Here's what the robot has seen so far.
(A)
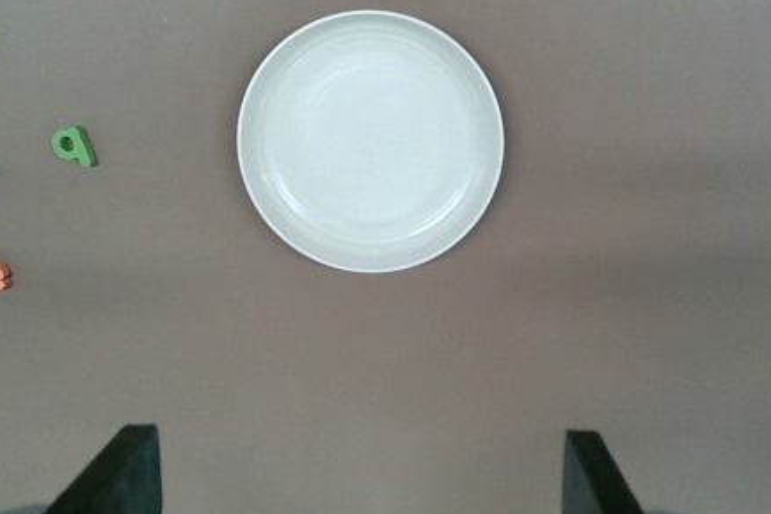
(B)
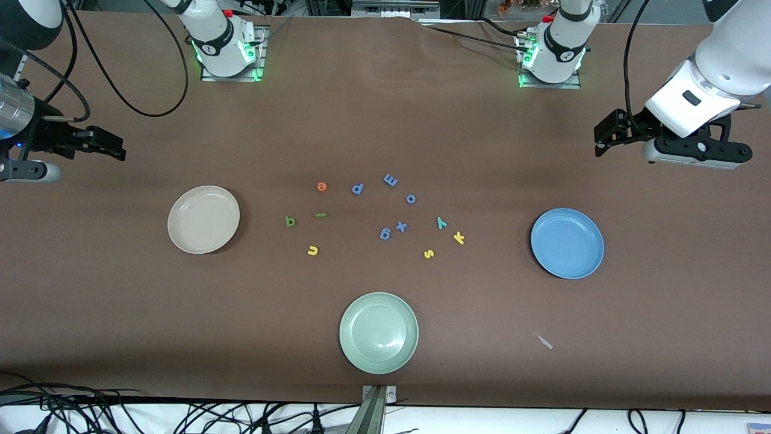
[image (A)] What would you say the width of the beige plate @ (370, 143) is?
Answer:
The beige plate @ (370, 143): about 20.0 cm.
